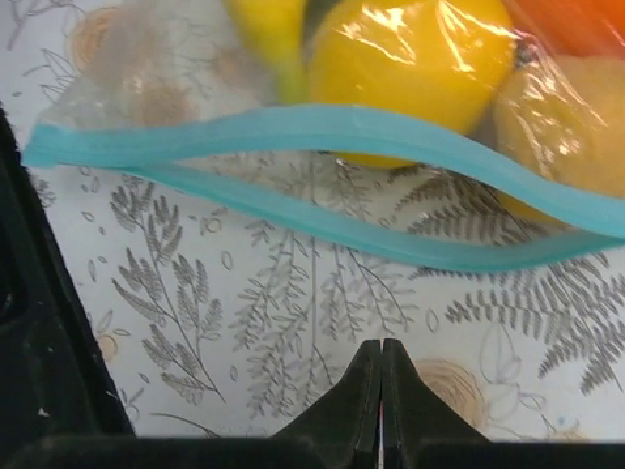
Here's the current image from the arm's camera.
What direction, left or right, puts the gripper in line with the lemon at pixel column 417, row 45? right
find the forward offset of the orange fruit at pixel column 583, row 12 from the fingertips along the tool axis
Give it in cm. 11 centimetres
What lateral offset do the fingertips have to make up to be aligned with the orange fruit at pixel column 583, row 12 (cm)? right: 7 centimetres
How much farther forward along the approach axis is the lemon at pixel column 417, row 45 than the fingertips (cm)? 8 centimetres
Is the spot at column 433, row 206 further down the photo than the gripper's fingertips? no
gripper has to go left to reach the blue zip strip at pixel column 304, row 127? yes
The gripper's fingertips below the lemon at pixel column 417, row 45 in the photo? yes
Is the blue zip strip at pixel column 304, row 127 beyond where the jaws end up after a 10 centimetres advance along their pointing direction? no
